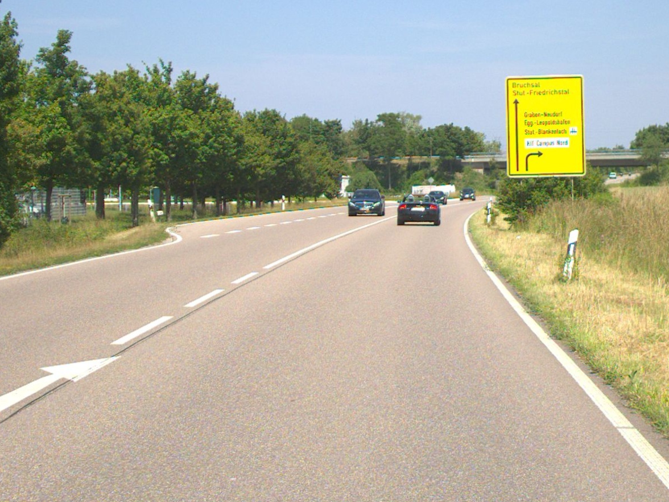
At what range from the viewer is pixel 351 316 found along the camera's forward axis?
74.8ft

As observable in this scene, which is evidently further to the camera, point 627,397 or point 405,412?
point 627,397

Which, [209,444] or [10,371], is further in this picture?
[10,371]

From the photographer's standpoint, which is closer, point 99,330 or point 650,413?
point 650,413

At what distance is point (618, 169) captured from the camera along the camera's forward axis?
69775 millimetres

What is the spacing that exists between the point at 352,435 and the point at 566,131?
57139mm

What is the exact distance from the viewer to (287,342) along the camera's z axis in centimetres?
1898

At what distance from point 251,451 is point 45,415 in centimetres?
228

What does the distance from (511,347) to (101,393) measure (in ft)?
17.9

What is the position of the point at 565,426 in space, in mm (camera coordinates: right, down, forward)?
(1503, 1128, 12643)

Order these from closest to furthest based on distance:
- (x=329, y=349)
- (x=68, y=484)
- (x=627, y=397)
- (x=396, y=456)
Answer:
(x=68, y=484), (x=396, y=456), (x=627, y=397), (x=329, y=349)

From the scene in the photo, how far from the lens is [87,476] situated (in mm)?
10320

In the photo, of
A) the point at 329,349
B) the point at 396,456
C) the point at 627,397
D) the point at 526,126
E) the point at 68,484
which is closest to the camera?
the point at 68,484

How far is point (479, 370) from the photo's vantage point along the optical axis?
16369 millimetres

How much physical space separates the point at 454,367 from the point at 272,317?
6300mm

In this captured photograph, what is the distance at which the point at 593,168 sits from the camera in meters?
68.3

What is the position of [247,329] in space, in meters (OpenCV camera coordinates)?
(-0.92, 0.82, 20.59)

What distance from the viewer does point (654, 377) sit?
15.0 m

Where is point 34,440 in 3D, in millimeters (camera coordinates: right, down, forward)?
(-1794, 1127, 11768)

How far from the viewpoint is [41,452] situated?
36.6ft

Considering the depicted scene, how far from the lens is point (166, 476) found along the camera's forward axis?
1033cm

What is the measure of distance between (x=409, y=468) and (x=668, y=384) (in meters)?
4.39

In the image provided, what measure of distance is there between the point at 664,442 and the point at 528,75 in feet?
188
